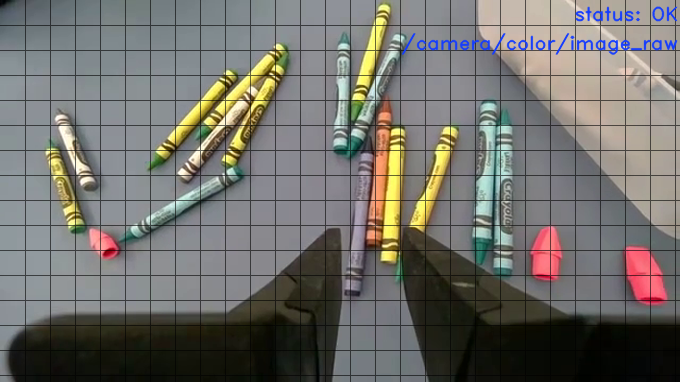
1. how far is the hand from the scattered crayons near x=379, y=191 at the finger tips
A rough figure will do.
roughly 8 centimetres
